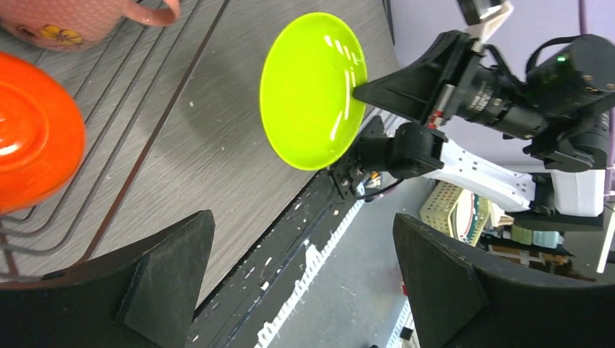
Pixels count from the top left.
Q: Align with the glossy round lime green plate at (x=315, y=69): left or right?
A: right
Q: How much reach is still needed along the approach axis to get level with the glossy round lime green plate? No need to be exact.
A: roughly 8 inches
